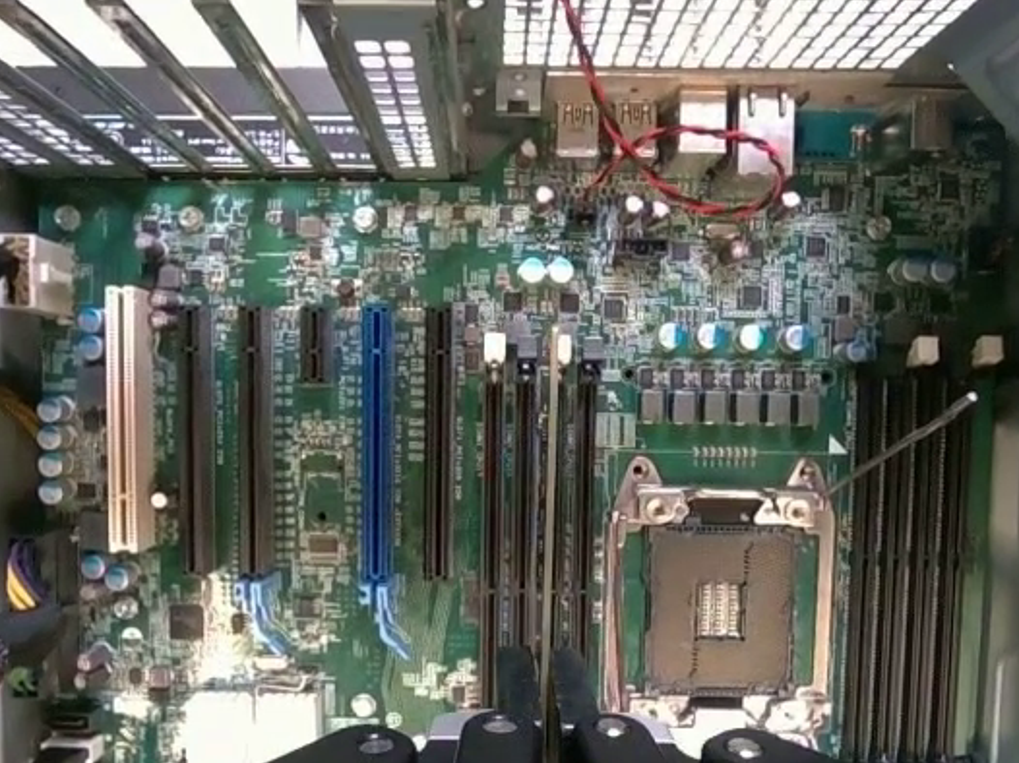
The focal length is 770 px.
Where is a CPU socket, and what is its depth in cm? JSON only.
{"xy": [725, 605], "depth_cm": 26.0}
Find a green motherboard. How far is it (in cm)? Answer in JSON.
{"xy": [326, 471], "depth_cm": 26.1}
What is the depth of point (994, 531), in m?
0.258
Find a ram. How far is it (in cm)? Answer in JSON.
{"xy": [547, 506], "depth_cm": 25.5}
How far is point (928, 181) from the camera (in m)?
0.254
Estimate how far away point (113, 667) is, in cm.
26.5
